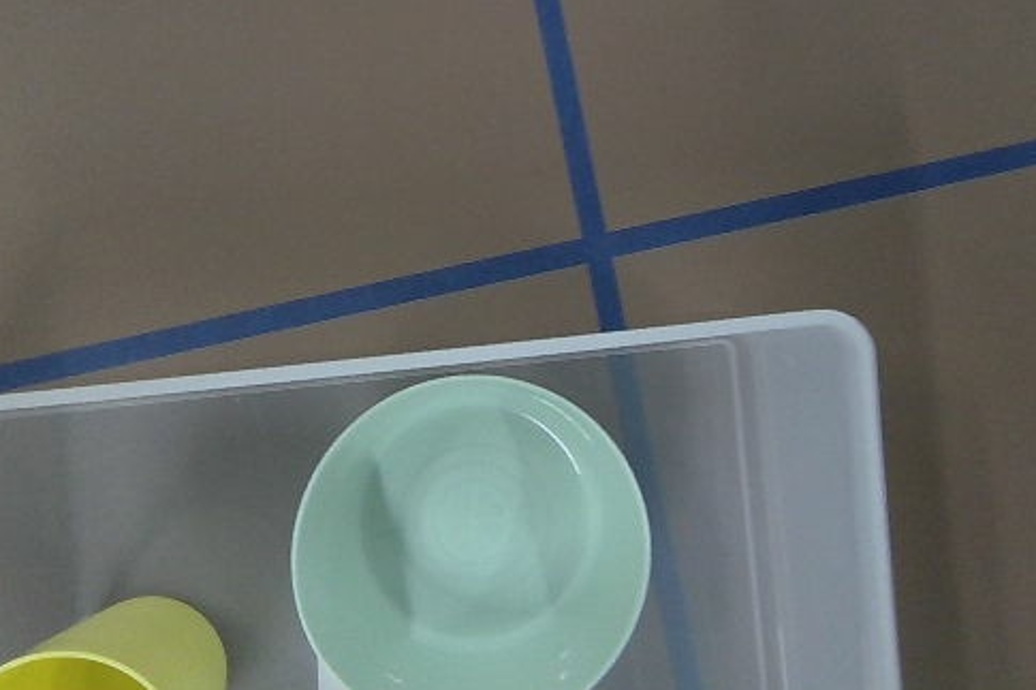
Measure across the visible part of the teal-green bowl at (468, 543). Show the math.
Physical size ≈ 12.0 cm
Edges: (293, 543), (650, 543)
Apparent size = 650 - 293 = 357 px
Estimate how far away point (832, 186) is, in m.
0.39
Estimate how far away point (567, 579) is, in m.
0.38
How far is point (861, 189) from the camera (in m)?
0.39
